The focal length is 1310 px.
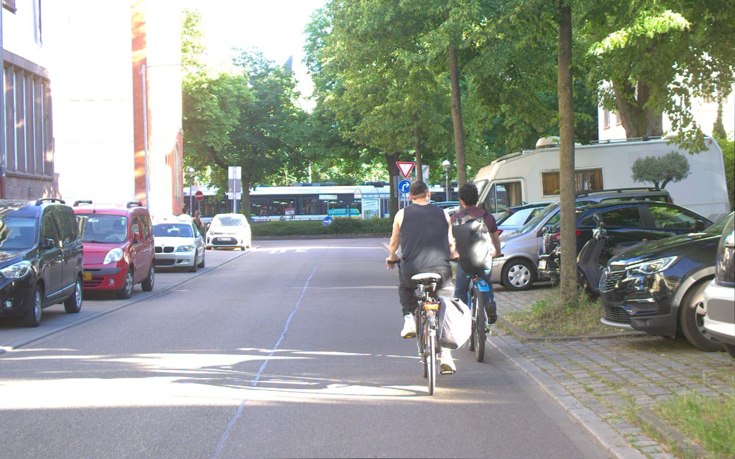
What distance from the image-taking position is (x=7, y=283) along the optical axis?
1767 cm

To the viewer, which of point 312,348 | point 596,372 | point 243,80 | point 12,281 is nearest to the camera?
point 596,372

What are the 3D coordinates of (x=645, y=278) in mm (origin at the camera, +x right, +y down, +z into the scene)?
(2738, 522, 12813)

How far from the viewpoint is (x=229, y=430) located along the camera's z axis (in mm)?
8953

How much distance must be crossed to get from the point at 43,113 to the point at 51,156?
1396 mm

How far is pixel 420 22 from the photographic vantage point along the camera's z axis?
3061 cm

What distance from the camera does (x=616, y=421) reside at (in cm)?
914

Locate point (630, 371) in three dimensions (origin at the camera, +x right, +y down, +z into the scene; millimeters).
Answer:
(2322, 1280, 11490)

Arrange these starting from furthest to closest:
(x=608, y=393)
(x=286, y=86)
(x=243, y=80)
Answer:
(x=286, y=86)
(x=243, y=80)
(x=608, y=393)

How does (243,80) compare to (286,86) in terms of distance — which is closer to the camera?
(243,80)

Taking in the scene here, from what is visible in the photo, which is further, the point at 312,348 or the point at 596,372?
the point at 312,348

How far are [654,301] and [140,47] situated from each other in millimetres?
42719

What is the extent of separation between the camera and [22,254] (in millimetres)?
18232

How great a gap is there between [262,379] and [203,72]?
60.1 meters

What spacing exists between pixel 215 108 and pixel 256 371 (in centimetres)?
5484

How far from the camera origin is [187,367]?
41.7 feet

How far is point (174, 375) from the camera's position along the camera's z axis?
477 inches

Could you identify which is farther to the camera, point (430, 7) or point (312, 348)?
point (430, 7)

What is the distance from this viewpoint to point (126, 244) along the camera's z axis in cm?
2506

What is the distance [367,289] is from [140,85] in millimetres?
28710

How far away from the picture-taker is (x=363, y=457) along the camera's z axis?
805 centimetres

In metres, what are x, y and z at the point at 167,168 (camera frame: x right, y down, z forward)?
(-8.18, -2.30, 54.20)

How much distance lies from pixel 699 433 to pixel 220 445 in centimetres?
301
